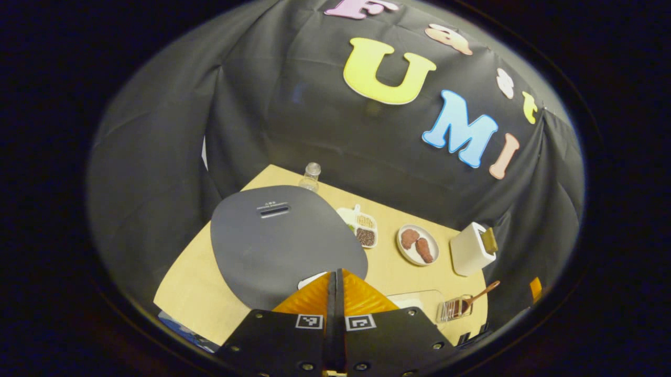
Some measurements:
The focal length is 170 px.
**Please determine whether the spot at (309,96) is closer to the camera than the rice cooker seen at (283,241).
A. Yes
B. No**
B

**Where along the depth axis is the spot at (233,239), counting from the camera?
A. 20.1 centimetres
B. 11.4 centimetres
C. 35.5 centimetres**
A

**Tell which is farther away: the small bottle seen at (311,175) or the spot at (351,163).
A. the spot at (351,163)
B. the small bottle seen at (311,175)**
A

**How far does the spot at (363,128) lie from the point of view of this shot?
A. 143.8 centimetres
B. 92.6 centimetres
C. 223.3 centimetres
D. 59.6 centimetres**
D

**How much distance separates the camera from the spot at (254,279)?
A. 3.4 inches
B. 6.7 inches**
B

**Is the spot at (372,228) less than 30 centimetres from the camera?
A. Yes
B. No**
B

